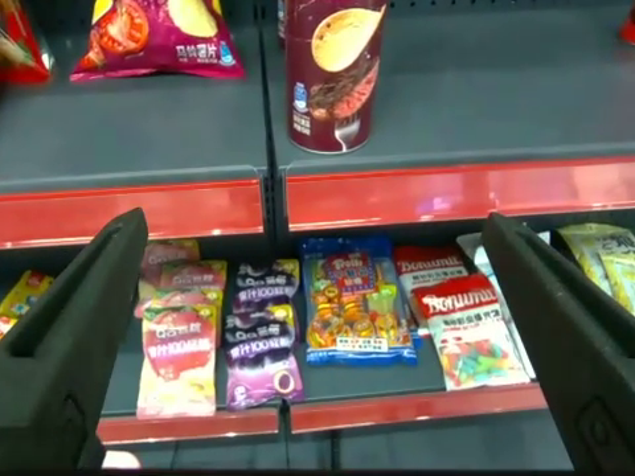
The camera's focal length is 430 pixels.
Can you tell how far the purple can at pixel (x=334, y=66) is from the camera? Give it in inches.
About 11.1 inches
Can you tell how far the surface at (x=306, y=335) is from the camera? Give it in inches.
About 25.6 inches
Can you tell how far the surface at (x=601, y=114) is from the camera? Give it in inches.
About 14.9 inches
